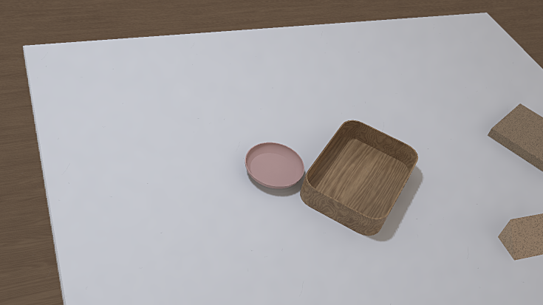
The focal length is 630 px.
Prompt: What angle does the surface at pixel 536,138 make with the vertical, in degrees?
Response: 90 deg

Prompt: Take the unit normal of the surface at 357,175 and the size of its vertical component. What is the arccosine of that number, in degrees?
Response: 0 deg

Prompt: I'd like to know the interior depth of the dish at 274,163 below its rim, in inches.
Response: 0.5 inches

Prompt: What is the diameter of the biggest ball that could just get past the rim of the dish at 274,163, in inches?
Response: 3.2 inches

